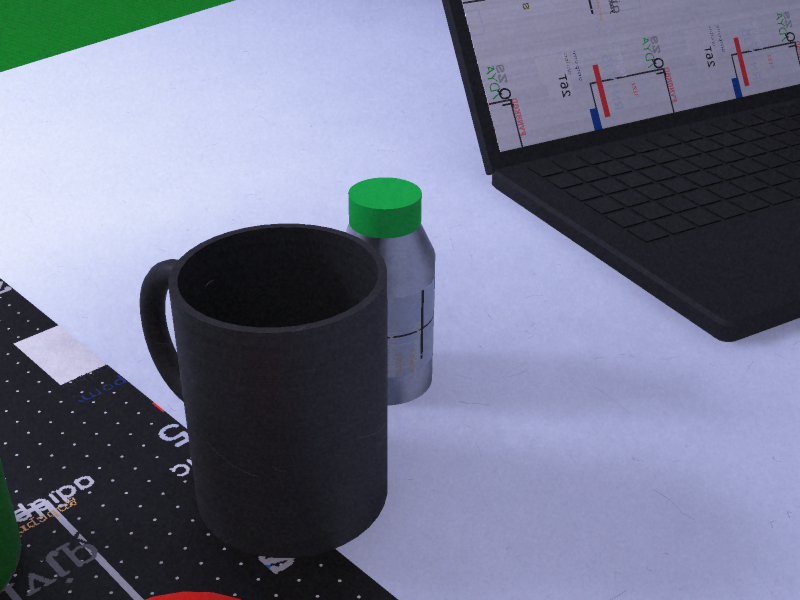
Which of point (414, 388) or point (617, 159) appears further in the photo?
point (617, 159)

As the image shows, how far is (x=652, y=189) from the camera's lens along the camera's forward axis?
1.976 feet

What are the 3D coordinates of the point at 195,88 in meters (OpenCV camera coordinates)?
(-0.158, -0.163, 0.783)

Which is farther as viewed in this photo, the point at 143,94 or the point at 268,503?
the point at 143,94

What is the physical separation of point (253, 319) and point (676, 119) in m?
0.407

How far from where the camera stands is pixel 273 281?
38.6cm

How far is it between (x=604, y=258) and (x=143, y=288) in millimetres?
264

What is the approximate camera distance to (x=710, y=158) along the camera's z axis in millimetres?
642

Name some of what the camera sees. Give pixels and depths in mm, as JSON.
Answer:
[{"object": "mug", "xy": [279, 387], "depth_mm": 325}]

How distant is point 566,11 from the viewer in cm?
65.7

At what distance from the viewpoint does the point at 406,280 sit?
16.25 inches

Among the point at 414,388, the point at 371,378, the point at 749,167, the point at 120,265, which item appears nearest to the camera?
the point at 371,378

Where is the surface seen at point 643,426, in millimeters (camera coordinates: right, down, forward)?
(104, 54, 432)

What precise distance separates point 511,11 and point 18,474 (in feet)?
1.346

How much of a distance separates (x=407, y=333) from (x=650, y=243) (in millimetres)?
184

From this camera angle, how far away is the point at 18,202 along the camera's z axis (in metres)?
0.612

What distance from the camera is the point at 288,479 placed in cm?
34.6

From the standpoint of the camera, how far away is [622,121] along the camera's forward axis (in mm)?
670
